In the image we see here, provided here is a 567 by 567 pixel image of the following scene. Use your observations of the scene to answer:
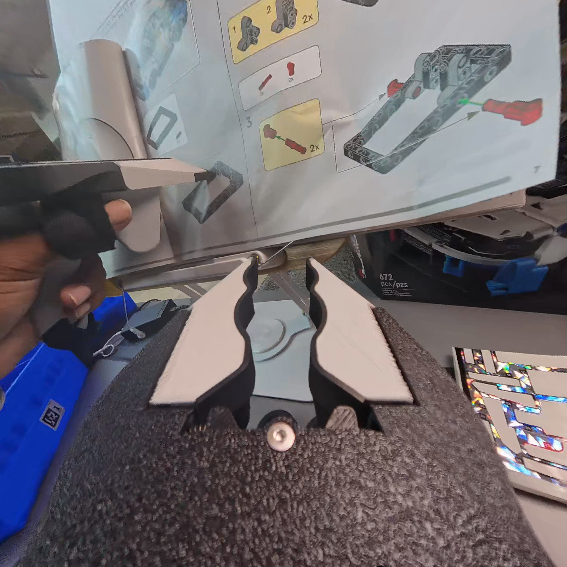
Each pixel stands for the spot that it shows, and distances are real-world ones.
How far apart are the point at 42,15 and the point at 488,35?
18.748ft

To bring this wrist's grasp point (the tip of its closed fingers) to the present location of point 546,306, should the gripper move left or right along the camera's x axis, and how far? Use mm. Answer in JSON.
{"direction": "right", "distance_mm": 250}

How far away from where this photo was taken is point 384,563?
0.037 meters

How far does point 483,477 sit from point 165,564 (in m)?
0.061

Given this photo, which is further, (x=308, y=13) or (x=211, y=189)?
(x=211, y=189)

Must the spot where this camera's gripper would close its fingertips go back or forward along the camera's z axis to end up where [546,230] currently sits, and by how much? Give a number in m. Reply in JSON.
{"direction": "forward", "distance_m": 0.036}

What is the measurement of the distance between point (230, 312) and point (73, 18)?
1.211ft

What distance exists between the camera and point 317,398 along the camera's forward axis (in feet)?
0.253

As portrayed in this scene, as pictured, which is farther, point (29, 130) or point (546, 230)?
point (29, 130)

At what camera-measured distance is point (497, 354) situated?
0.208 m

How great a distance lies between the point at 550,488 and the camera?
0.140 metres

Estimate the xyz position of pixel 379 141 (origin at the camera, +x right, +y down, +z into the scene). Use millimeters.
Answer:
(53, -78, 131)

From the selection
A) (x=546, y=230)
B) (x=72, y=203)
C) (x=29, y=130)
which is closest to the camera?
(x=72, y=203)

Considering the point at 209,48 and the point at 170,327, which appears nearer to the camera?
the point at 170,327

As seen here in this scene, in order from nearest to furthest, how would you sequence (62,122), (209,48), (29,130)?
1. (209,48)
2. (62,122)
3. (29,130)

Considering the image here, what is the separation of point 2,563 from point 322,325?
42.4cm

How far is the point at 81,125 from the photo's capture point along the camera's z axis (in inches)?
8.85

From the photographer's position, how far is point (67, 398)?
0.393 m

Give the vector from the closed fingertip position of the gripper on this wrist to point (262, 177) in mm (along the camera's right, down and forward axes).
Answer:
(-15, -61, 18)

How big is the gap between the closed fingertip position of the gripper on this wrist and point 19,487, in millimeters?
413

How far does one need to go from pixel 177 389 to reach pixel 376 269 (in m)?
0.285

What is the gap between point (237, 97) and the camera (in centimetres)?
16.5

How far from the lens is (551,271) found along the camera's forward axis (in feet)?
0.674

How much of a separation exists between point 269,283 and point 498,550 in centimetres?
50.3

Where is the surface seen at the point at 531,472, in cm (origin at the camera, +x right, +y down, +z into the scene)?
(15.4, 11.7, 14.7)

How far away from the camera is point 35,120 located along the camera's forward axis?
14.473 ft

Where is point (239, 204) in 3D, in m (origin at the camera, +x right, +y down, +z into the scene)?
(-0.034, -0.060, 0.183)
